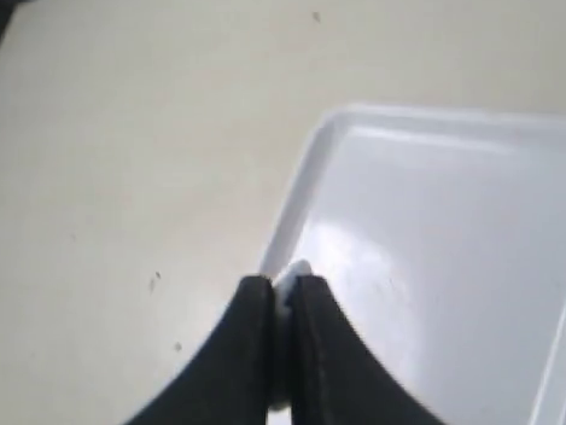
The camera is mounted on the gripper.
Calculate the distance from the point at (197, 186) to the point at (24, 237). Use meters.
0.260 m
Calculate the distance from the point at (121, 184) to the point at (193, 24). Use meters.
0.167 m
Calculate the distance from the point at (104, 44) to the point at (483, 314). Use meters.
0.547 m
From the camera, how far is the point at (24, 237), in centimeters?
62.2 cm
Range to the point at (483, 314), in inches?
11.1 in
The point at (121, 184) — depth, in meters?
0.535 m
